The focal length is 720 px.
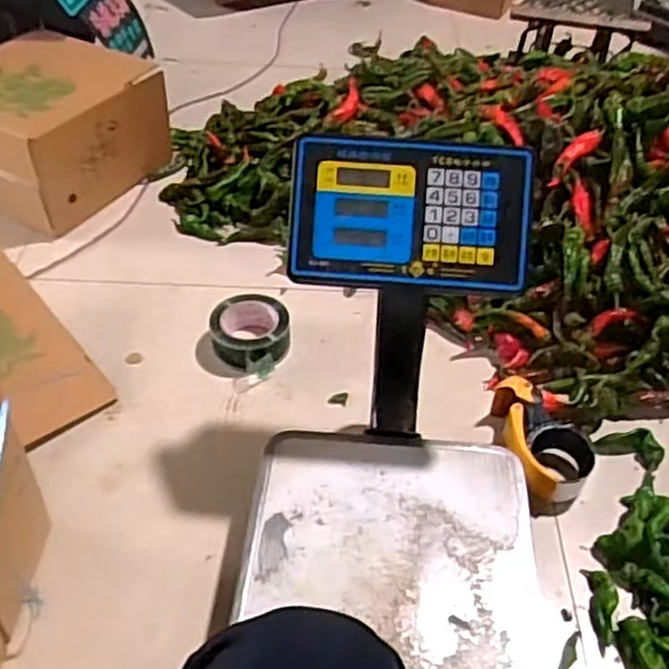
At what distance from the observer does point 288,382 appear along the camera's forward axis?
1.018 m

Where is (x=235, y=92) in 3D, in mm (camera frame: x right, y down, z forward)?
(-212, -521, 1589)

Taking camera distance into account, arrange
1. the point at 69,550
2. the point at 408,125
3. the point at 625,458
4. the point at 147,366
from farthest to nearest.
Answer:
the point at 408,125 > the point at 147,366 > the point at 625,458 > the point at 69,550

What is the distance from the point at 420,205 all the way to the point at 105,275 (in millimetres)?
629

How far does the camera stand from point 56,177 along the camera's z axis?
3.827 feet

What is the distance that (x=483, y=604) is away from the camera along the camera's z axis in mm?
716

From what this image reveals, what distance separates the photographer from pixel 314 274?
0.734m

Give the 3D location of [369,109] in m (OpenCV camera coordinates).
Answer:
(0.063, -0.391, 1.267)

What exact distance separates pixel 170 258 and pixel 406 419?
526 millimetres

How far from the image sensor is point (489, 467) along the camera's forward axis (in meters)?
0.832

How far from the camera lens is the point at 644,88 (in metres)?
1.098

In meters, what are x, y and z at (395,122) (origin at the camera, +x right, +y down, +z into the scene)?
(0.106, -0.362, 1.243)

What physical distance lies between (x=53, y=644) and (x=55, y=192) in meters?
0.706

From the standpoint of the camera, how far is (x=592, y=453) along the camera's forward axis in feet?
2.941

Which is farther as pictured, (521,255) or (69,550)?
(69,550)

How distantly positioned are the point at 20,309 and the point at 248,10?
3.726 ft

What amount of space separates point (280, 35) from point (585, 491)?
1336mm

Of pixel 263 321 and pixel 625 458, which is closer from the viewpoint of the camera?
pixel 625 458

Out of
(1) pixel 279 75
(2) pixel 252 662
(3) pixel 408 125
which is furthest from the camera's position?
(1) pixel 279 75

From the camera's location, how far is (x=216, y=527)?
2.831 ft

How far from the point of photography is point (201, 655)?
1.165 ft

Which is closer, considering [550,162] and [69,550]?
[69,550]

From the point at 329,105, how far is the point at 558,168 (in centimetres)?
44.4
